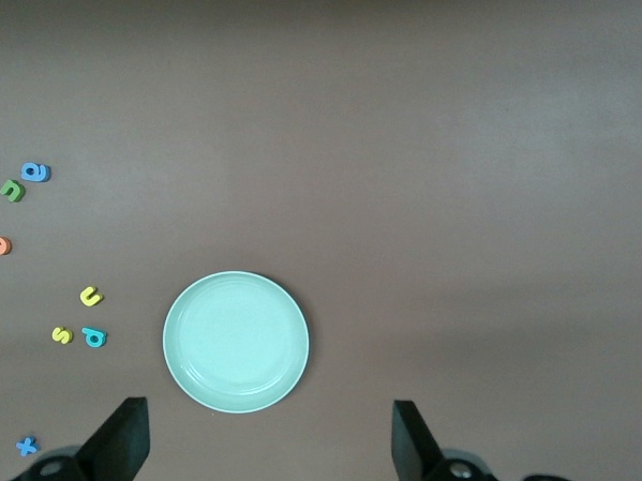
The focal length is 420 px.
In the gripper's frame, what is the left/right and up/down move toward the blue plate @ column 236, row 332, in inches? 3.0 inches left, then 3.6 inches down
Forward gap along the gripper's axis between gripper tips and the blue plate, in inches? Approx. 16.1 inches
